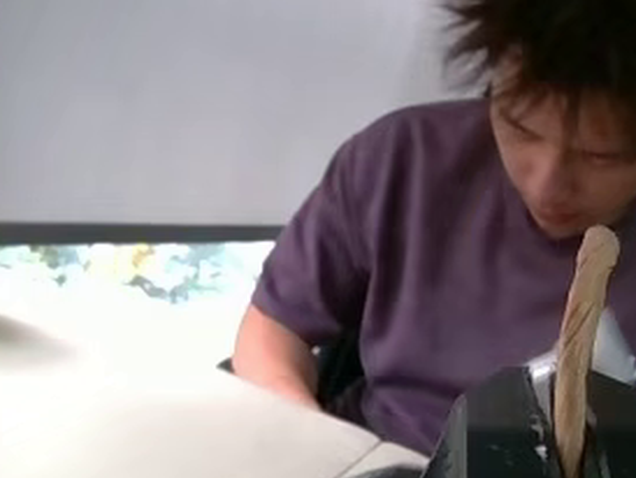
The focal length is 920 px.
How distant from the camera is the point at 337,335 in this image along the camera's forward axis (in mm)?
970

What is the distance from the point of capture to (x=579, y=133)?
2.225 feet

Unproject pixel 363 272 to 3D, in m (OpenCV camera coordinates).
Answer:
(0.047, 0.035, 0.937)

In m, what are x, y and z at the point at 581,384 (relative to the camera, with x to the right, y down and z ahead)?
(0.023, 0.012, 0.077)

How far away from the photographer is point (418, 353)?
0.88m

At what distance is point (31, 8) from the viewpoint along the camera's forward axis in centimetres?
103.5

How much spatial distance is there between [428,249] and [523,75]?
241 millimetres

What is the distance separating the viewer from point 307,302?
0.96 meters

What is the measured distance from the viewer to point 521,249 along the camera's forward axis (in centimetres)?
82.2

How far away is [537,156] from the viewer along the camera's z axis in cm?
71.8

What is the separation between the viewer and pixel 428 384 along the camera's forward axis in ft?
2.90

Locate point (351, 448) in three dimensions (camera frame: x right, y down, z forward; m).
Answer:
(0.024, 0.151, 0.651)

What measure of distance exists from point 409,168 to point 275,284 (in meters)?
0.20

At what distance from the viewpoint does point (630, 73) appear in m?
0.64
